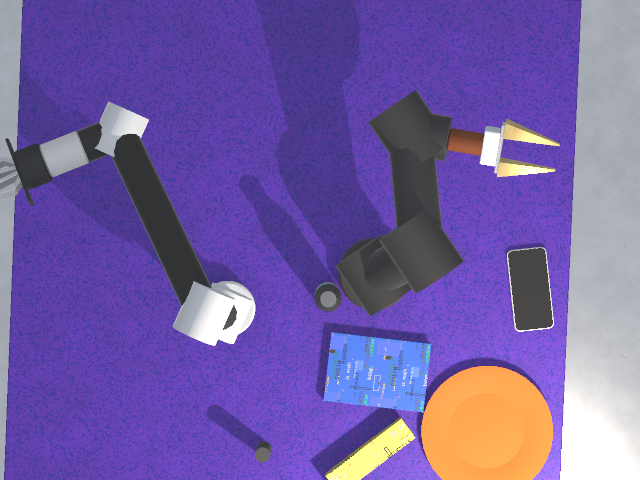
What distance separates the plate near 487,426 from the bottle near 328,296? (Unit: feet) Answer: 1.4
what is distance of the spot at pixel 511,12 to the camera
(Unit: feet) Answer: 11.2
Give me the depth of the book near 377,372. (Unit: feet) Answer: 11.2
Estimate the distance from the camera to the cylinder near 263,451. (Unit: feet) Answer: 11.0
